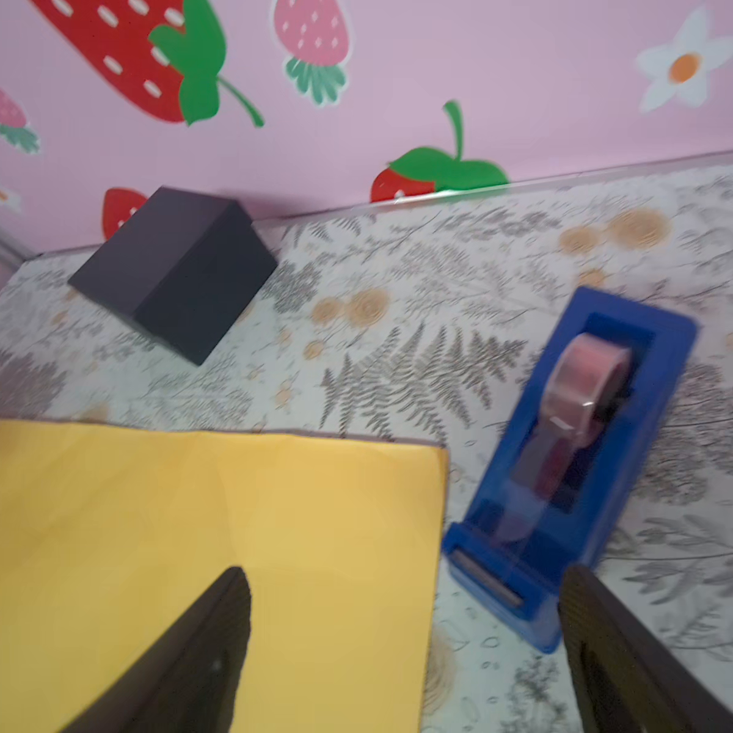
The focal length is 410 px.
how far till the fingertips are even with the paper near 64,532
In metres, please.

The paper near 64,532 is 0.177 metres ahead.

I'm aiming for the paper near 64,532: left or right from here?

I'm going with left.

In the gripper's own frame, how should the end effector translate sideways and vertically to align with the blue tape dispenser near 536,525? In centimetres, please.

You'd move 5.6 centimetres right and 5.3 centimetres down.

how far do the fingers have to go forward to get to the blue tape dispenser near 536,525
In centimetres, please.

6.9 centimetres from the fingertips.

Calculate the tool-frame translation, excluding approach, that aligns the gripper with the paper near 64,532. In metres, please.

Move 0.282 metres left and 0.182 metres down.

